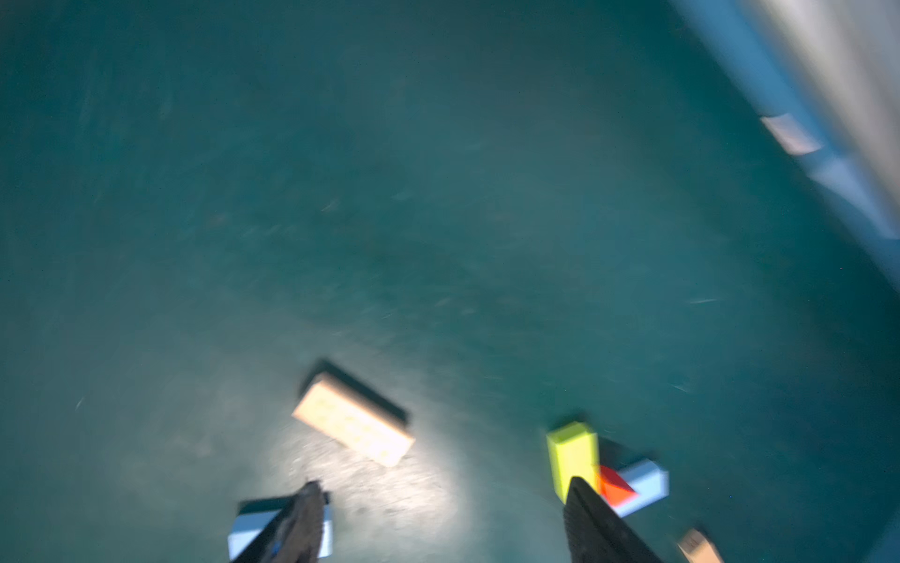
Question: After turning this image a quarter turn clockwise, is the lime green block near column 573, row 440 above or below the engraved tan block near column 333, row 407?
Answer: Below.

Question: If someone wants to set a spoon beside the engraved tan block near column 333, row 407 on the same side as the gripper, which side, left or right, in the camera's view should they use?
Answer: Right.

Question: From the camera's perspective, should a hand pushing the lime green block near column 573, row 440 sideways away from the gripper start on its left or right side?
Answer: Left.

